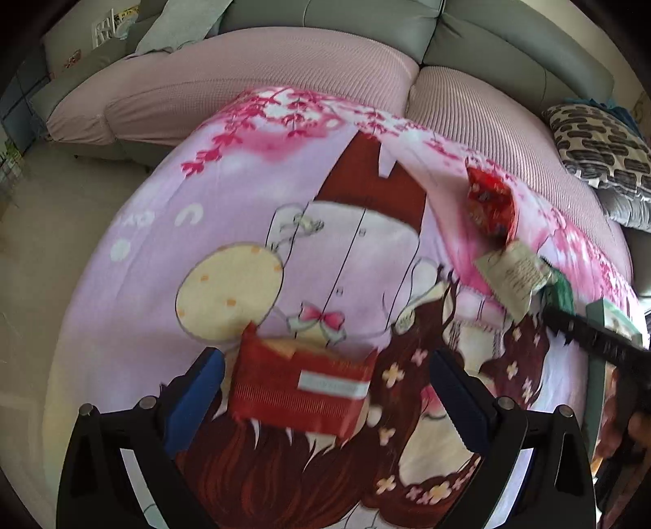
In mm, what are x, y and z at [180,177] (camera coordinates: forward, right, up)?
(169, -119, 85)

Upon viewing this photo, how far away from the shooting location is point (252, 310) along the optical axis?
138 millimetres

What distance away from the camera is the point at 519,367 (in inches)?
6.01

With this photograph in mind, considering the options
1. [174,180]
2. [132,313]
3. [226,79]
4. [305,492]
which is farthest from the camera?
[226,79]

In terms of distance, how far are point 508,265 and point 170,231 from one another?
26.6cm

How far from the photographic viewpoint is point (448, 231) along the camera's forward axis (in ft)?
0.600

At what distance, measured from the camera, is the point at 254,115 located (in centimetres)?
21.3

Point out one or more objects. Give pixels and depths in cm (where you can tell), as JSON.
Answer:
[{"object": "pink cartoon blanket", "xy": [252, 212], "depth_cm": 16.3}, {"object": "floor", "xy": [52, 227]}]

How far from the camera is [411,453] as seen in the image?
0.127 m

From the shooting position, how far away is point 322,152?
0.196 meters

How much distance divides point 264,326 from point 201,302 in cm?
4.1

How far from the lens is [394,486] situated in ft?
0.380

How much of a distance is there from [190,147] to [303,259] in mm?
159

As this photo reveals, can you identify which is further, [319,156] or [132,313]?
[319,156]

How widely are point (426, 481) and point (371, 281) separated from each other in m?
0.146

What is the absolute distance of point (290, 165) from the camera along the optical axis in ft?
0.608

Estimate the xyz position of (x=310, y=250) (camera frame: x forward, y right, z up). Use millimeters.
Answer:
(156, -9, 19)

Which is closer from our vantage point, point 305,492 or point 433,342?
point 305,492
